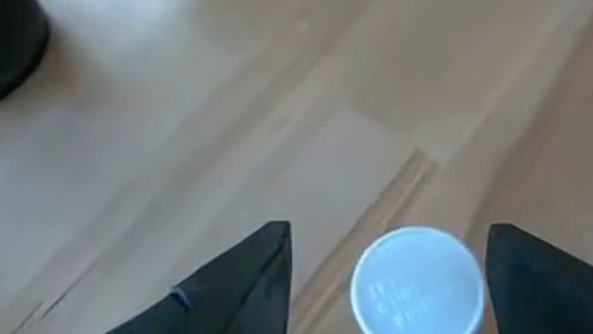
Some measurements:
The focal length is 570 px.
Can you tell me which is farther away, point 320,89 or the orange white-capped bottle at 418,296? point 320,89
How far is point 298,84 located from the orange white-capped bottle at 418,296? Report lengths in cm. 11.7 cm
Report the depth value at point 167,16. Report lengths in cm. 23.7 cm
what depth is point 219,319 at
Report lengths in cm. 6.8 cm
